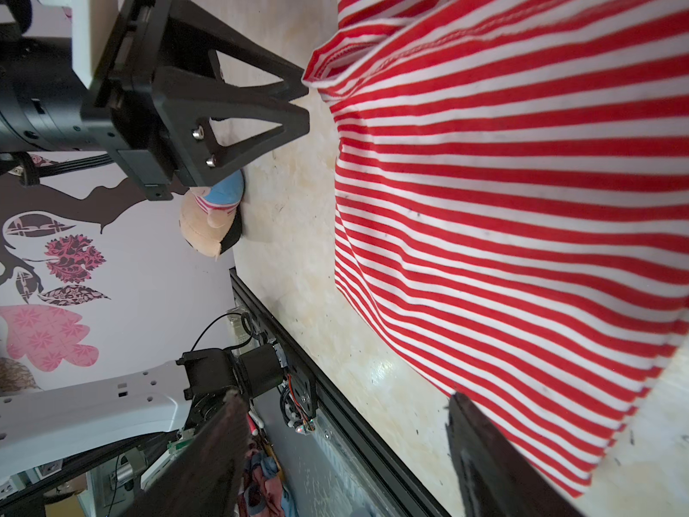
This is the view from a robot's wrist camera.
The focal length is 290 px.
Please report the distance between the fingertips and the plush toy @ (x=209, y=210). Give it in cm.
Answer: 42.9
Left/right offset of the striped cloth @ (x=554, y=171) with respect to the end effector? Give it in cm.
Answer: 8.0 right
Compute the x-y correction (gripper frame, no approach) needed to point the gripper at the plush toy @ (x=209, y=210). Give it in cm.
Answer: 21.9 left, 6.1 down
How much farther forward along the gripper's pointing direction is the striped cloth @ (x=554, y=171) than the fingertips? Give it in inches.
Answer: 2.1
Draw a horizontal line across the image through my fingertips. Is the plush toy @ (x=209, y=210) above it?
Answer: yes
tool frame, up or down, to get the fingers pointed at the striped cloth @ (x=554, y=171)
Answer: up
